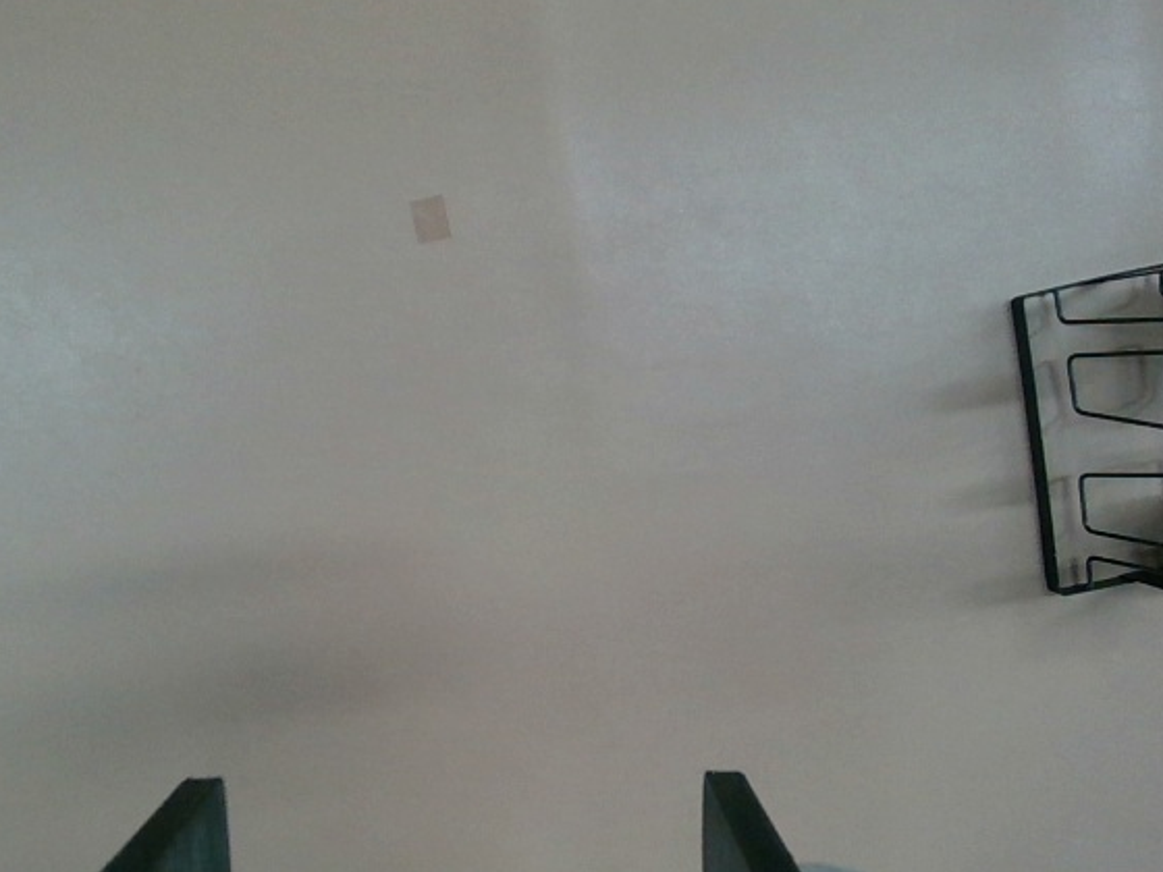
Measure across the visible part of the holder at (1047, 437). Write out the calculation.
Actual span ~ 23.1 cm
Edges: (1093, 279), (1093, 590)
Span in pixels = 590 - 279 = 311 px
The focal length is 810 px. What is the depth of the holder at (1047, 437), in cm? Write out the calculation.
Depth = focal length * actual span / span in pixels = 810 * 23.1 / 311 = 60.2 cm
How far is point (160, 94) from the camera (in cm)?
54.6
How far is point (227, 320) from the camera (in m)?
0.567
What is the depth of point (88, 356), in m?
0.568
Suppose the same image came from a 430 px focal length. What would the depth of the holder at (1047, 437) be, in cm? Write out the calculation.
Depth = focal length * actual span / span in pixels = 430 * 23.1 / 311 = 31.9 cm
